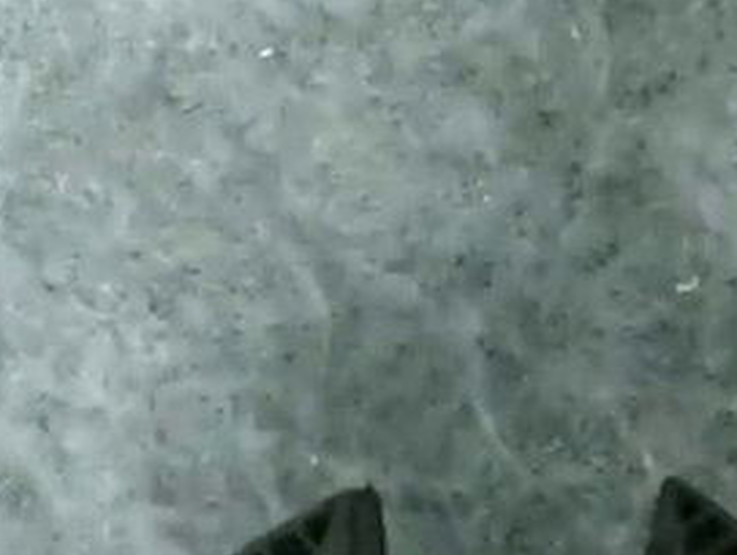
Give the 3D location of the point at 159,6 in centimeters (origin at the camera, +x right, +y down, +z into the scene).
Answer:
(-2.5, -3.3, 15.3)

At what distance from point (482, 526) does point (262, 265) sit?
4.0cm

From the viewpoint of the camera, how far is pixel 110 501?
0.146 metres

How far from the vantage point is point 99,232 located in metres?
0.150

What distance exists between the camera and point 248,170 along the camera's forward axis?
14.9 cm

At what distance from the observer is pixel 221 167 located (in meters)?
0.150

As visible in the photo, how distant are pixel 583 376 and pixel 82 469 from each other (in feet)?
0.196

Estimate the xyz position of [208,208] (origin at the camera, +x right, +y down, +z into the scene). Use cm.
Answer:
(-1.9, -0.8, 14.9)

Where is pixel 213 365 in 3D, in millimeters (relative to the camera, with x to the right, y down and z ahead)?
(-18, 11, 147)

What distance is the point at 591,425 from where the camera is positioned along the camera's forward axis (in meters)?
0.141

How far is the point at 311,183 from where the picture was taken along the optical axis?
148 millimetres

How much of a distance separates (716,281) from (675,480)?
0.025 meters

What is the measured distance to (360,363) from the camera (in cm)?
14.5

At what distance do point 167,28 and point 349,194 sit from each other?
0.100 ft

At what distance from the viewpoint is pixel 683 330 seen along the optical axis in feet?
0.464

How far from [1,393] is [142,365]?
0.056 ft

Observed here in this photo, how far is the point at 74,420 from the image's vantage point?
148mm

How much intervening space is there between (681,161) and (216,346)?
59 mm
